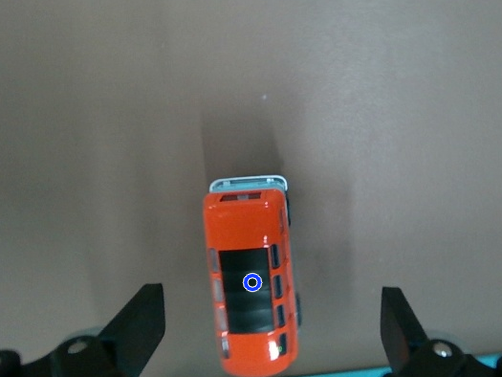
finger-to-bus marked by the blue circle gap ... 0.036 meters
